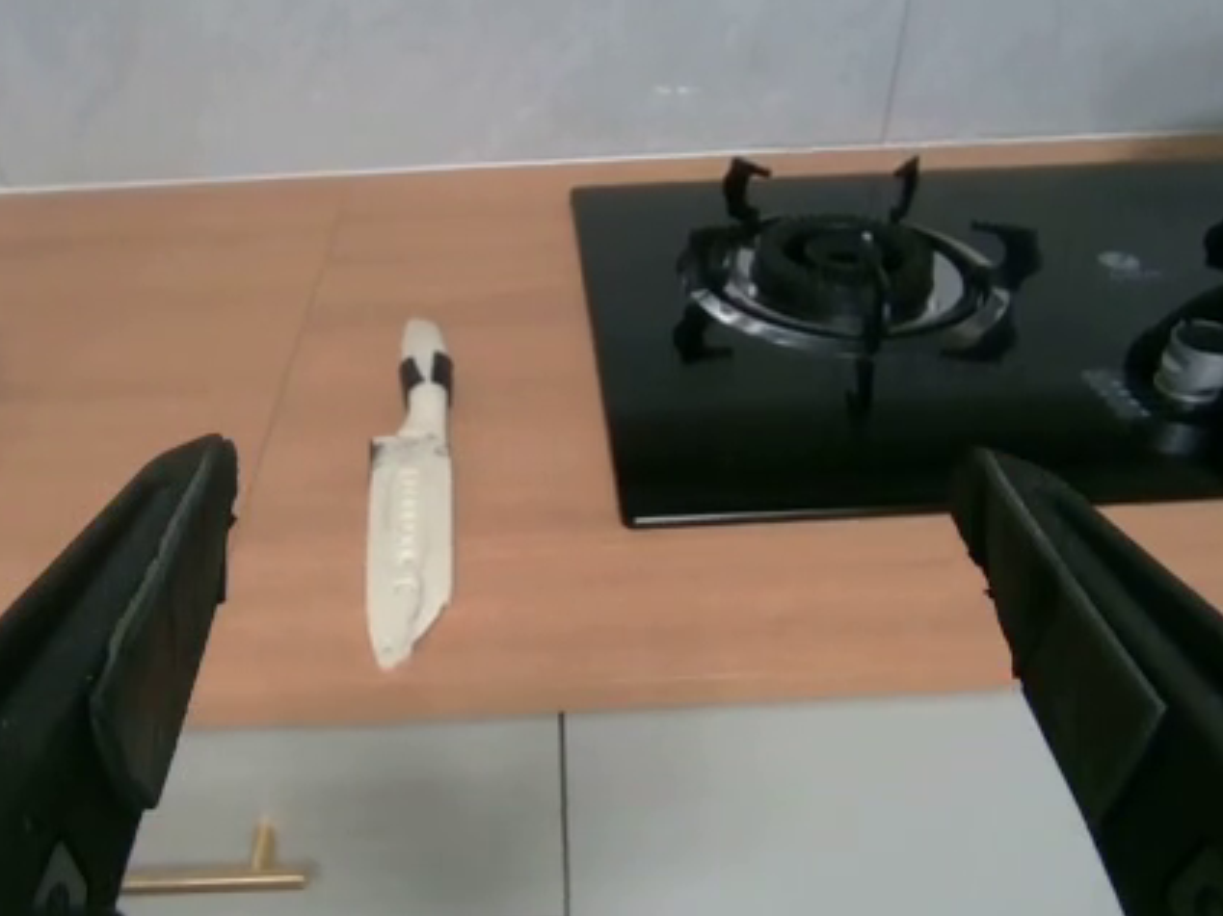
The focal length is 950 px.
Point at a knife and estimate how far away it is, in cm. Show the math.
Location: (406, 507)
Opposite edges: (368, 494), (452, 494)
Apparent size = 452 - 368 = 84 px
Real size ≈ 4.3 cm
Distance = focal length × real size / apparent size = 950 × 4.3 / 84 = 48.6 cm
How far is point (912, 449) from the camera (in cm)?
50.5
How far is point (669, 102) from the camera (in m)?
0.84
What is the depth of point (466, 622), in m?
0.43
